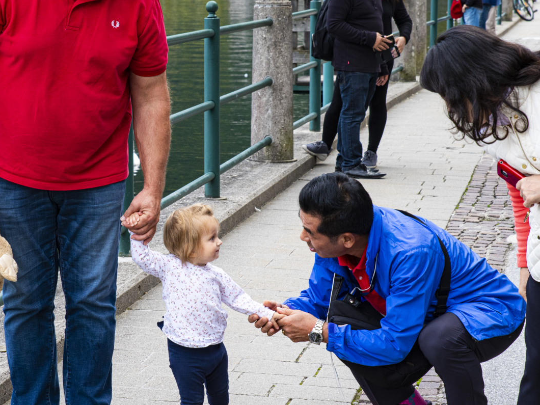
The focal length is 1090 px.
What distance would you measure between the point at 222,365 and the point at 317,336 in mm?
331

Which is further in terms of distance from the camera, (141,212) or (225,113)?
(225,113)

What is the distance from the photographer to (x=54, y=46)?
3138 millimetres

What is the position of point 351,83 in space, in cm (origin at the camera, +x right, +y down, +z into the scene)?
(62, -90, 831)

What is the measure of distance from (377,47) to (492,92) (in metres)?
5.34

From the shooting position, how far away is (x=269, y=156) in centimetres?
894

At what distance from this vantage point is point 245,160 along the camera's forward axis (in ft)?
30.3

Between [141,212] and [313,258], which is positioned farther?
[313,258]

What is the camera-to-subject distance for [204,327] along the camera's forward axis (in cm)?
347

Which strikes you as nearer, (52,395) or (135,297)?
(52,395)

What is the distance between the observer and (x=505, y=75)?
9.64 feet

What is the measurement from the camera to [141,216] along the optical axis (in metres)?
3.45

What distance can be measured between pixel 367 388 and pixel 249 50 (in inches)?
1006

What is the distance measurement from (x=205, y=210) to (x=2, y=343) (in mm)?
1414

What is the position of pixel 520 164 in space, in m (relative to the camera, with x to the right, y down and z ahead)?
(0.69, -0.10, 3.07)

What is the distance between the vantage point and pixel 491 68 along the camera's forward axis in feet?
9.64

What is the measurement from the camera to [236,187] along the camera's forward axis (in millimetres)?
7928

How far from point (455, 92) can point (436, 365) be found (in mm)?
958

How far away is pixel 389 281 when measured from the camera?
11.4 feet

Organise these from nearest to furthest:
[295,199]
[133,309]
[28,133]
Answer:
1. [28,133]
2. [133,309]
3. [295,199]

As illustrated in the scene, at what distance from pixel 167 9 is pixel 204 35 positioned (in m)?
42.3

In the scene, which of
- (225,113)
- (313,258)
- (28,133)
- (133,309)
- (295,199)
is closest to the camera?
(28,133)

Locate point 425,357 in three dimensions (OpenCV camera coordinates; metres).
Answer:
(0.51, 0.51, 3.59)
